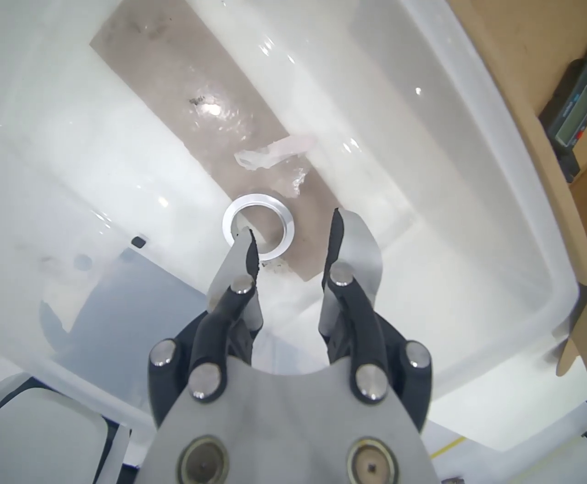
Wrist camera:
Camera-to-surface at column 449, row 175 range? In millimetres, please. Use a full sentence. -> From the viewpoint of this photo, the surface at column 449, row 175 is 154 mm away.
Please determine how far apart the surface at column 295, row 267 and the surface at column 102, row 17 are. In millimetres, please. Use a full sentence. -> The Euclidean distance from the surface at column 295, row 267 to the surface at column 102, row 17 measures 202 mm.
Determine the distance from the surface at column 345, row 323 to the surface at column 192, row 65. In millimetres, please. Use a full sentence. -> The surface at column 345, row 323 and the surface at column 192, row 65 are 158 mm apart.
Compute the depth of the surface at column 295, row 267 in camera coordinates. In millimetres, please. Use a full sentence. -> The range from the camera to the surface at column 295, row 267 is 180 mm.
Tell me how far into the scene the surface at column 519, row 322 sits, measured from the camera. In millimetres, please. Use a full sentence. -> From where the picture was taken, the surface at column 519, row 322 is about 216 mm away.
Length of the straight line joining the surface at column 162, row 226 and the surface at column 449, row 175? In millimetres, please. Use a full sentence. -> In the real scene, the surface at column 162, row 226 and the surface at column 449, row 175 are separated by 213 mm, point to point.
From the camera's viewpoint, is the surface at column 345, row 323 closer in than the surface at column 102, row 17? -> yes
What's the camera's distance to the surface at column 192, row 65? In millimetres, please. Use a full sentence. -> The camera sees the surface at column 192, row 65 at a depth of 123 mm.
